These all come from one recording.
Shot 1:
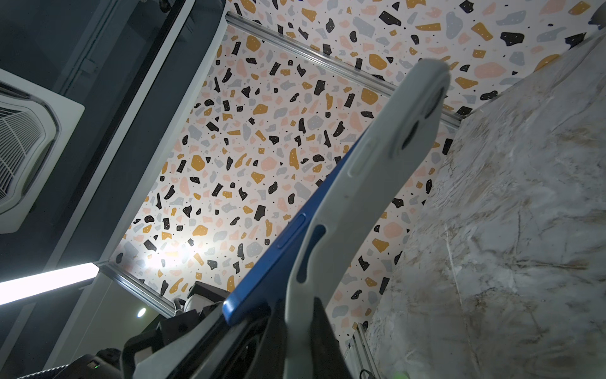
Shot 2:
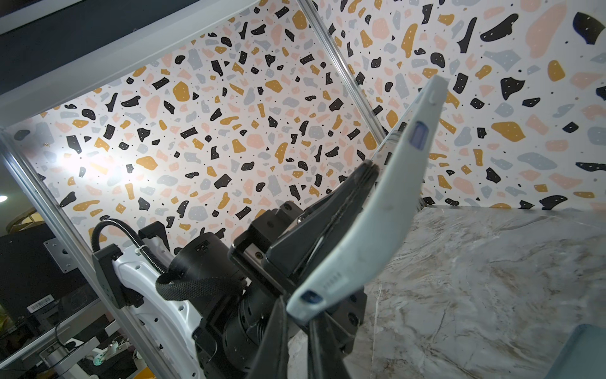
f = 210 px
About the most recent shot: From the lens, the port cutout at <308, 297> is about 2.7 in away.
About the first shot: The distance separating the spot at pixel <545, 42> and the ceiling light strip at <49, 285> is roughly 52.1 in.
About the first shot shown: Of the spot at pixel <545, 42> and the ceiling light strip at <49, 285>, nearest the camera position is the spot at pixel <545, 42>.
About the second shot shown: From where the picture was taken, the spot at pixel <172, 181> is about 27.9 in away.
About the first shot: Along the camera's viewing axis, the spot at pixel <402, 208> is 29.2 in out.
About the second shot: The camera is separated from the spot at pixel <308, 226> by 5.0 in.
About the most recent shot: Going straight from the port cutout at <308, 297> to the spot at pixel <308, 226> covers 2.3 in.
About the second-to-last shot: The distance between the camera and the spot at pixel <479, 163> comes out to 19.5 in.
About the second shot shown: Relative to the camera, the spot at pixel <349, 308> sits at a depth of 5.3 in.
